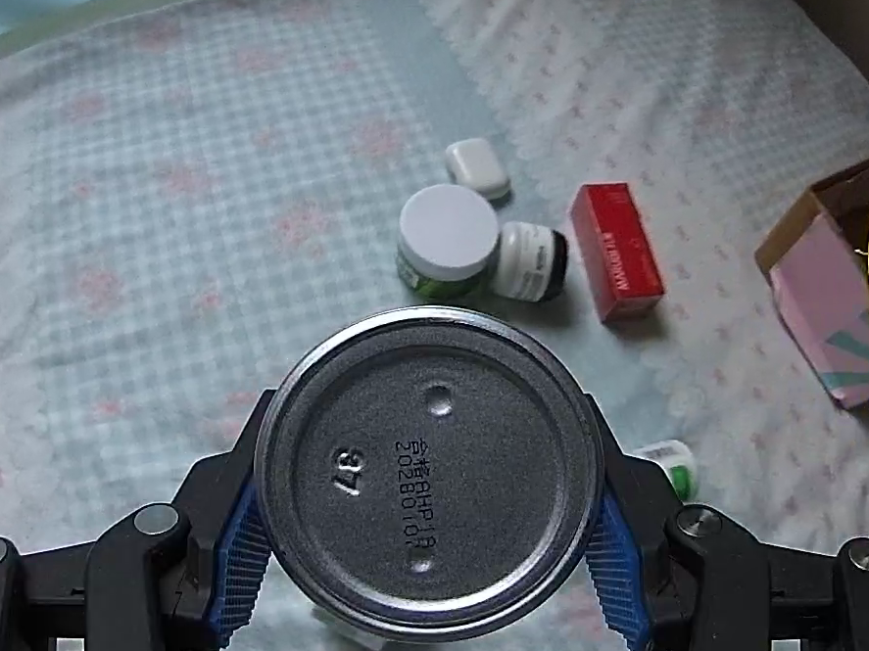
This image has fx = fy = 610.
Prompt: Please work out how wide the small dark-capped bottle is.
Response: 2.0 inches

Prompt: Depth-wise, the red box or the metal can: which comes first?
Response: the metal can

